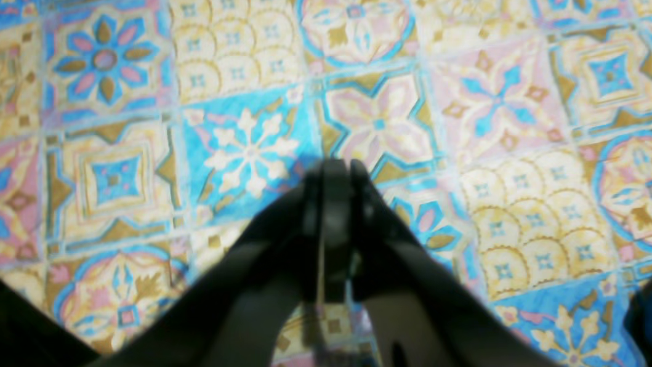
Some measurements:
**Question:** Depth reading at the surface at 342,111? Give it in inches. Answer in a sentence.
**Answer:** In this image, the depth of the surface at 342,111 is roughly 9.5 inches.

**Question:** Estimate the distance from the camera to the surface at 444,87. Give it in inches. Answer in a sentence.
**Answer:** The estimated depth of the surface at 444,87 from the camera is 9.7 inches.

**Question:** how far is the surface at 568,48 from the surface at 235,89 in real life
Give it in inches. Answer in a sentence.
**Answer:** distance from the surface at 235,89 to the surface at 568,48 is roughly 9.9 inches

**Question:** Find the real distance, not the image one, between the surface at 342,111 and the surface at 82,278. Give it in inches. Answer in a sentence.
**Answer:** The distance of the surface at 342,111 from the surface at 82,278 is about 8.0 inches.

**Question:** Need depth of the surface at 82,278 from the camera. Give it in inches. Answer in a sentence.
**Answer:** Looking through the camera, the surface at 82,278 is about 8.4 inches away.

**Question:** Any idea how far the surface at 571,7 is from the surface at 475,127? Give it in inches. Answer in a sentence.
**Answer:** The distance separating the surface at 571,7 and the surface at 475,127 is roughly 5.2 inches.

